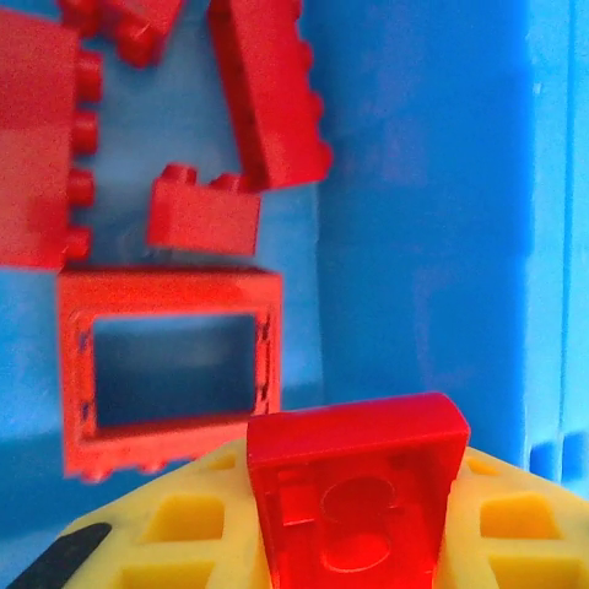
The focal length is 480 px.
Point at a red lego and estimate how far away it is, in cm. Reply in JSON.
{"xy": [351, 479], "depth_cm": 7.1}
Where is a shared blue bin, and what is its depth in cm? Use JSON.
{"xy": [441, 266], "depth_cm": 12.1}
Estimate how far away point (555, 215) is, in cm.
9.6
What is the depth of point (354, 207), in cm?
16.0
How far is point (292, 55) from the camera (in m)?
0.149
